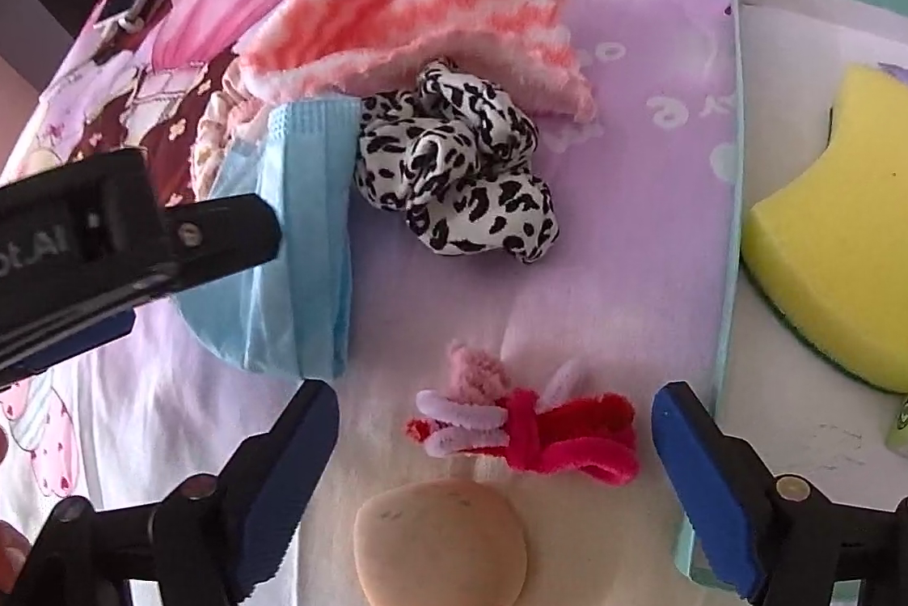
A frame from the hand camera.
[request] Suppose the image is a map with north at the bottom. Is the round beige puff at (441, 555) north of the leopard-print scrunchie at (458, 175)?
[reply] Yes
[request] Suppose a robot drags the mask at (303, 248) a little to the left. Relative to the image, is that away from the centre or toward the centre?
[reply] Away from the centre
[request] To set a cup down as far from the teal-rimmed tray at (795, 89) as possible, which side of the image should it go on, right or left?
[reply] Left
[request] After a vertical flip of this frame, where would the yellow sponge at (869, 230) appear: left or right?
[reply] Right
[request] Which way, leftward or rightward in the camera's view, must the leopard-print scrunchie at (458, 175) be slid to knock into the mask at (303, 248)?
[reply] Leftward
[request] Splitting the photo down the middle, which half would be wrong to throw away if the part of the teal-rimmed tray at (795, 89) is needed, left or right?
[reply] Right
